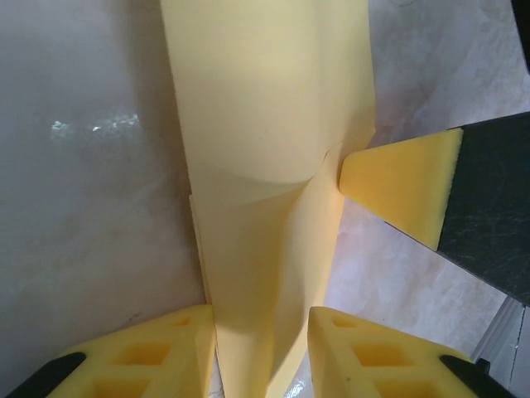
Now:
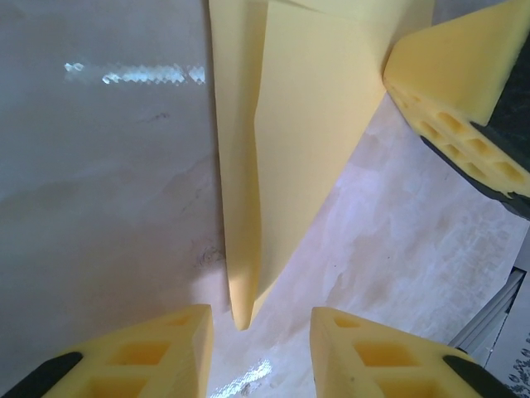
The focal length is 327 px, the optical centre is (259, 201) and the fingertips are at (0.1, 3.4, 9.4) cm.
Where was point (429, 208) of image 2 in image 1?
[415, 260]
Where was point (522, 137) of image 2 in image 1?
[471, 257]
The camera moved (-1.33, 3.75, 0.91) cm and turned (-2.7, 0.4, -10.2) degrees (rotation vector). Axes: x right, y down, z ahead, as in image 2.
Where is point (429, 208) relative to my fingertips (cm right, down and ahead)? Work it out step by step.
In image 1: (415, 260)
Lens distortion: small
Without the rotation = (415, 260) rotated by (2.7, -0.4, 10.2) degrees = (399, 270)
Disparity in y = 270 − 208 = 62 px
Pixels from centre = 270 − 201 = 69 px
Depth = (focal length × move down − pixels from centre × move ahead) ÷ disparity = (327 × 3.75 − 69 × 0.91) ÷ 62 = (1226.25 − 62.79) ÷ 62 = 1163.46 ÷ 62 = 18.8 cm
Right of the camera = (x − centre x) × depth ÷ focal length = (429 − 259) × 18.8 ÷ 327 = 9.8 cm
Down from the camera = (y − centre y) × depth ÷ focal length = (208 − 201) × 18.8 ÷ 327 = 0.4 cm
From the fingertips = (right, down, depth) − fingertips = (9.8, 0.4, 18.8) − (0.1, 3.4, 9.4) = (9.7, -3.0, 9.4) cm
Between the fingers? no
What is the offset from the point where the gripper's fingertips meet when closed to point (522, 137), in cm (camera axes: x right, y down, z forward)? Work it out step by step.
In image 1: (471, 257)
Lens distortion: small
Without the rotation = (471, 257) rotated by (2.7, -0.4, 10.2) degrees = (454, 277)
Disparity in y = 277 − 137 = 140 px
Pixels from centre = 277 − 201 = 76 px
Depth = (focal length × move down − pixels from centre × move ahead) ÷ disparity = (327 × 3.75 − 76 × 0.91) ÷ 140 = (1226.25 − 69.16) ÷ 140 = 1157.09 ÷ 140 = 8.3 cm
Right of the camera ≈ 6.8 cm
Down from the camera ≈ -1.7 cm
From the fingertips = (right, down, depth) − fingertips = (6.8, -1.7, 8.3) − (0.1, 3.4, 9.4) = (6.7, -5.1, -1.1) cm
Between the fingers? no
